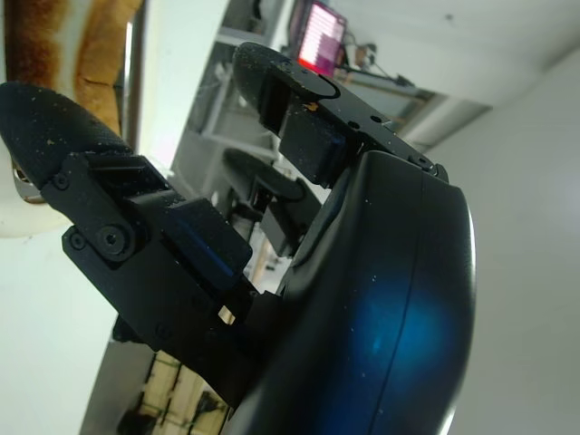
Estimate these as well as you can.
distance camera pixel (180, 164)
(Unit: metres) 2.6 metres
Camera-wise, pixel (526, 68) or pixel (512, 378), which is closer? pixel (512, 378)
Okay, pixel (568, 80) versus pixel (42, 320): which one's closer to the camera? pixel (42, 320)
